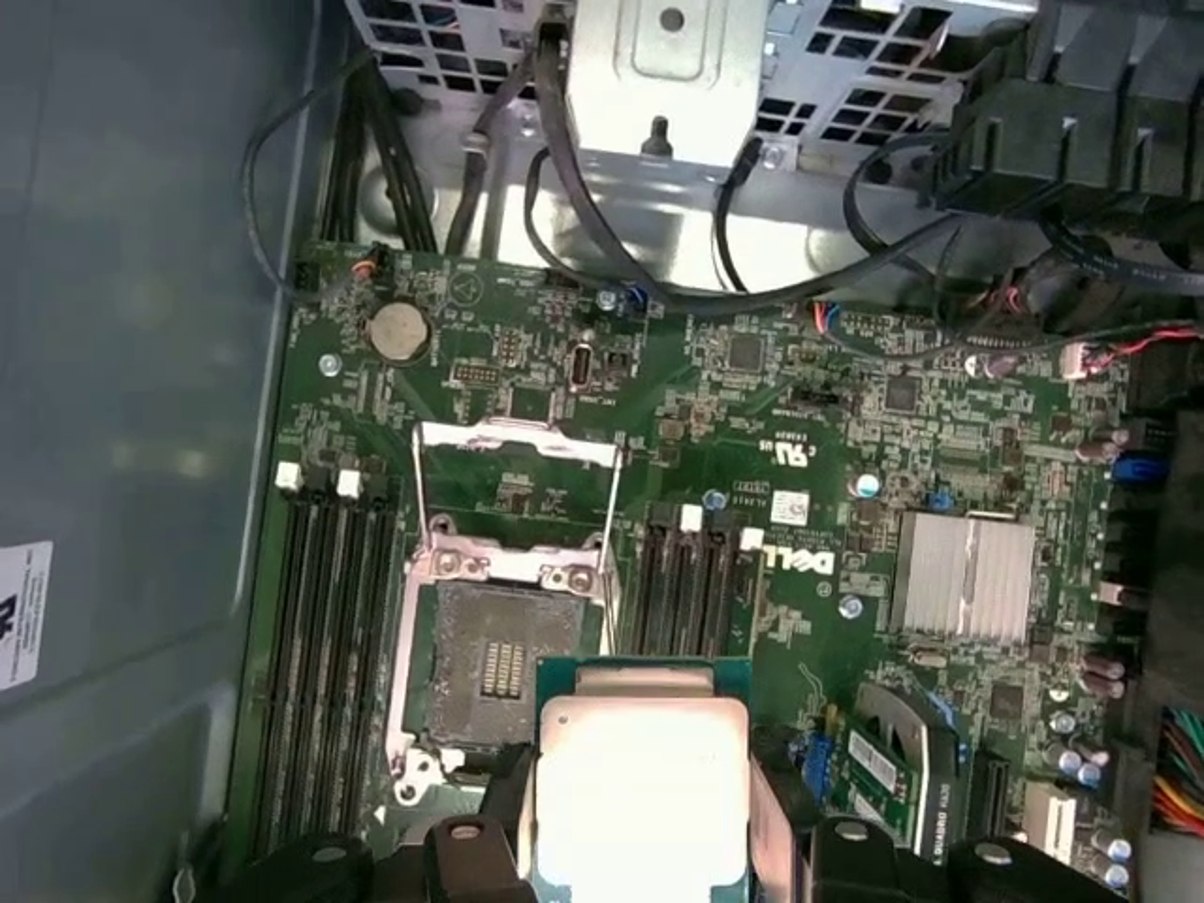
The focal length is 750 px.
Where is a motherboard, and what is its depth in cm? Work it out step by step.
Position in the image: (680, 484)
Edge pixels: (260, 556), (1097, 572)
Size in pixels = √((1097 - 260)² + (572 - 556)²) = 837 px
True size ≈ 30.2 cm
Depth = focal length × true size / size in pixels = 750 × 30.2 / 837 = 27.1 cm
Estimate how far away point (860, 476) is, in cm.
26.7
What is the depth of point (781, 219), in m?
0.28
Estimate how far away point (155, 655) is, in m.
0.21
